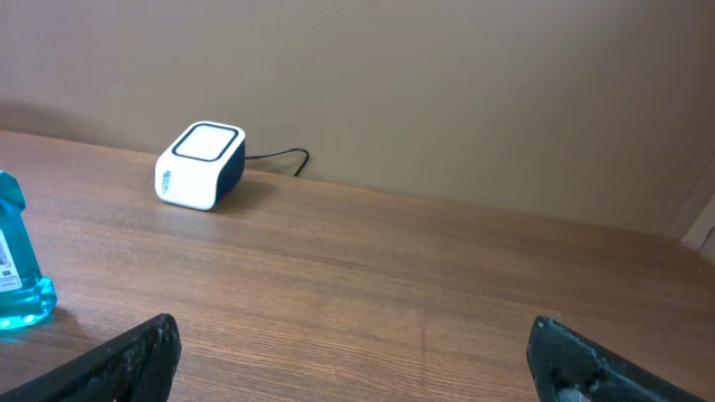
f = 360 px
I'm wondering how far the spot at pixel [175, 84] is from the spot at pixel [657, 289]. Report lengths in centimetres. 77.6
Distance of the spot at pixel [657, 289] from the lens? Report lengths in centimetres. 48.0
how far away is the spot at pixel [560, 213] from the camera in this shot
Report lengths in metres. 0.642
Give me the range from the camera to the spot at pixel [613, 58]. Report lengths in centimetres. 53.1
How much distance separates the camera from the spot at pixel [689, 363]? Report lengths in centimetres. 36.5
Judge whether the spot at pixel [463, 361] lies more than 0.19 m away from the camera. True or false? True.
